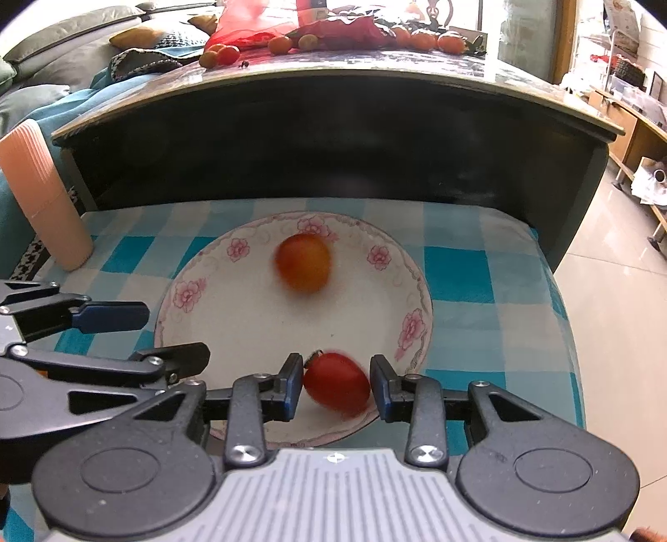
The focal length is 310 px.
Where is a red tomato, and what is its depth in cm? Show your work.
Position in the image: (337, 384)
Endpoints: (325, 408), (349, 356)
Span in pixels = √((349 − 325)² + (408 − 356)²) = 57 px
True span ≈ 2.6 cm
Depth = focal length × true span ÷ span in pixels = 310 × 2.6 ÷ 57 = 14.1 cm
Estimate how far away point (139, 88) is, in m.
0.325
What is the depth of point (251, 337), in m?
0.210
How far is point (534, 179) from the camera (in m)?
0.235
